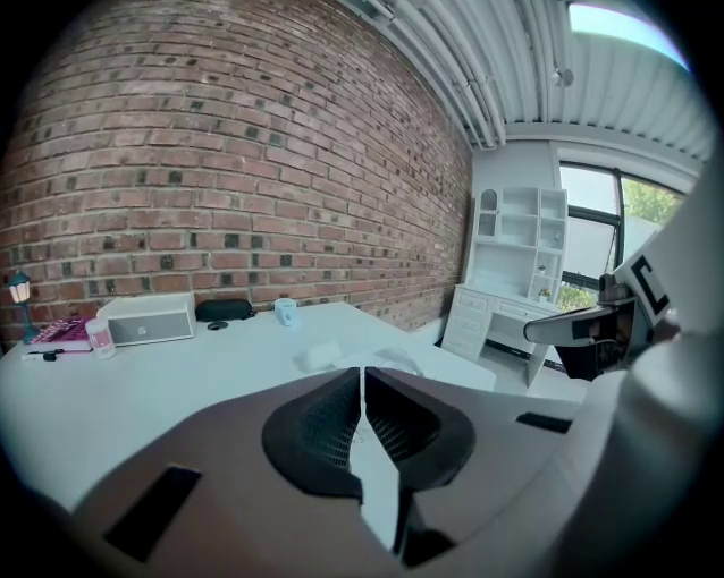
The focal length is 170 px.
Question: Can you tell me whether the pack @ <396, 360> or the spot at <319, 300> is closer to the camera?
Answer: the pack @ <396, 360>

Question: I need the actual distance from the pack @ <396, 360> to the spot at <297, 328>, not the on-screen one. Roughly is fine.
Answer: about 286 mm

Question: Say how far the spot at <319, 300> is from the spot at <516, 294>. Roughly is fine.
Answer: about 2076 mm

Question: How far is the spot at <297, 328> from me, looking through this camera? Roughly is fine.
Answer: about 453 mm

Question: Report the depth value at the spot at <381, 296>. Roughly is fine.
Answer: about 981 mm

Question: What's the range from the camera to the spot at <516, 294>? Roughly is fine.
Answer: about 1532 mm

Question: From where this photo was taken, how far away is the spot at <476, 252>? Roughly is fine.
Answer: about 1846 mm

